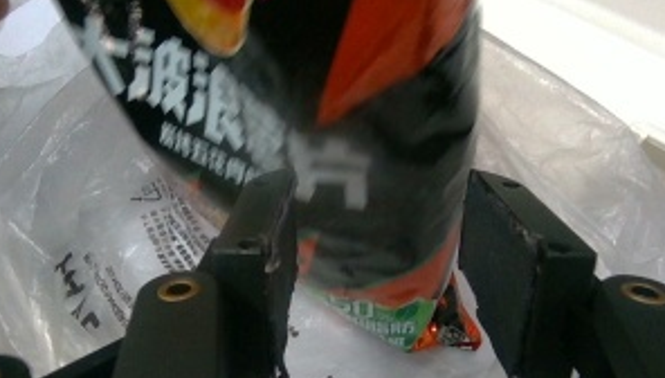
Which is further off, the carrier bag seen at 82,257 or the spot at pixel 558,88?
Options: the carrier bag seen at 82,257 | the spot at pixel 558,88
the spot at pixel 558,88
Estimate the camera's range to the spot at pixel 504,124.
Options: 283mm | 567mm | 142mm | 71mm
283mm
Which of the spot at pixel 223,255 and the spot at pixel 396,343 is at the greater distance from the camera?
Options: the spot at pixel 223,255 | the spot at pixel 396,343
the spot at pixel 396,343
Check whether the spot at pixel 654,356 lies at a greater depth than the spot at pixel 538,1.
Options: Yes | No
No
How far off is the spot at pixel 540,219 from whoever took this picture?
Options: 143mm | 45mm | 80mm | 254mm
80mm
How far apart, point to point, are the carrier bag seen at 82,257 and the spot at pixel 538,1?
Options: 74mm | 346mm | 160mm | 748mm
346mm
What's the straight distance from the spot at pixel 223,255 over to the spot at pixel 654,356?
Options: 154mm | 94mm | 57mm
57mm
Estimate the distance that separates the spot at pixel 504,124 and the spot at pixel 540,219.
Options: 217mm | 104mm
217mm
